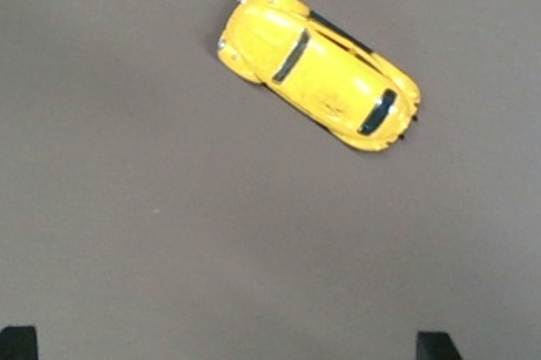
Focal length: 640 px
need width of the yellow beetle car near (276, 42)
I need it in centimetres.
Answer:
Around 5 cm across.
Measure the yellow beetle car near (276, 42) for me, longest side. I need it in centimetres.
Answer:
That's around 10 cm.
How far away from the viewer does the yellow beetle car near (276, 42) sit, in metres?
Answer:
0.31 m from the camera.
